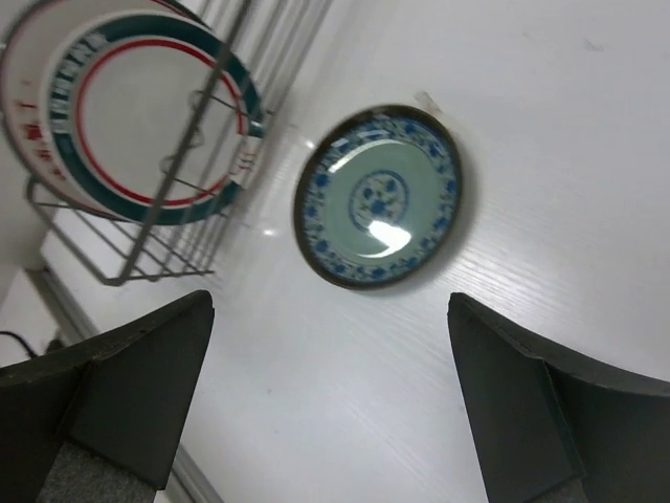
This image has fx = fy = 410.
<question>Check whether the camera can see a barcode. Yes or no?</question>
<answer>no</answer>
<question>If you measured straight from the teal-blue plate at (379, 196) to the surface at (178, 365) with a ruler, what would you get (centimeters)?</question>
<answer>24.0cm</answer>
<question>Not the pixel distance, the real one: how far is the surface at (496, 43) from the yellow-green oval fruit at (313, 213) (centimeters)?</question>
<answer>no yellow-green oval fruit in this image</answer>
